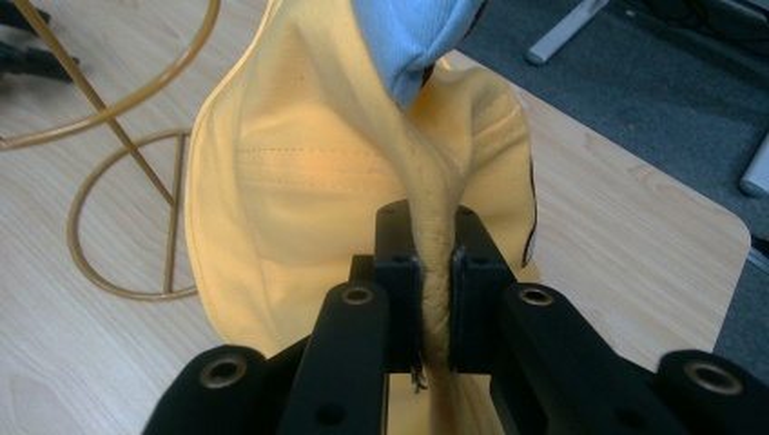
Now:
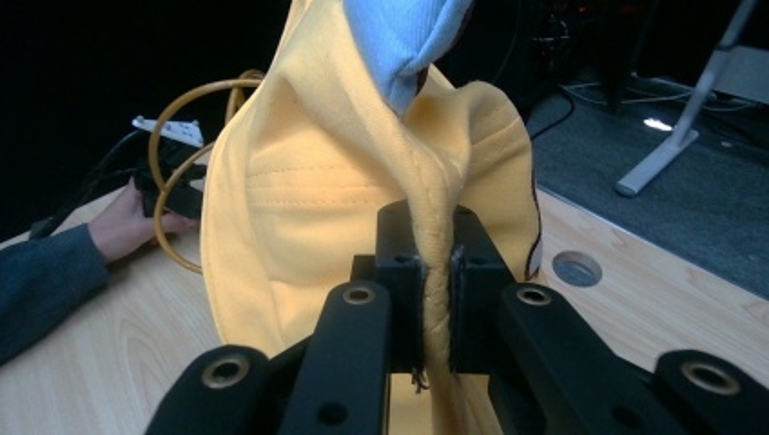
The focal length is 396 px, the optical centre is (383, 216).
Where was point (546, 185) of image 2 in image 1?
[459, 51]
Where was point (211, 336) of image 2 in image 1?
[35, 230]
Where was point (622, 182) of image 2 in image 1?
[533, 49]
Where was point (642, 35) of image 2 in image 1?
out of view
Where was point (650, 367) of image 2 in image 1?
[539, 232]
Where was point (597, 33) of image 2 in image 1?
out of view
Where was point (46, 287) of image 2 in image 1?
out of view
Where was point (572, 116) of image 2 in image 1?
out of view
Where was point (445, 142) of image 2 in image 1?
moved
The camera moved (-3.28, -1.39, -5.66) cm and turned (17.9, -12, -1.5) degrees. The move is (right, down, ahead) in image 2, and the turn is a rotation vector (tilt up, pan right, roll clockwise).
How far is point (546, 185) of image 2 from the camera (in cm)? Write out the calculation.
Match in image 1: (459, 51)
Lens distortion: small
Without the rotation = (459, 51) rotated by (-17.9, 12, 1.5) degrees = (544, 181)
Shift in y = 181 - 185 = -4 px, too small to triangulate
Depth ≈ 143.6 cm
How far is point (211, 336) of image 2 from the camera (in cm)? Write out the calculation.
Match in image 1: (35, 230)
Lens distortion: small
Without the rotation = (35, 230) rotated by (-17.9, 12, 1.5) degrees = (146, 341)
Shift in x = 146 - 211 = -65 px
Pixels from centre = 146 - 383 = -237 px
Depth = (focal length · move right - pixels from centre · move ahead) / shift = (396 · (-3.28) - (-237) · (-5.66)) / (-65) = (-1298.88 - 1341.42) / (-65) = -2640.3 / (-65) = 40.6 cm
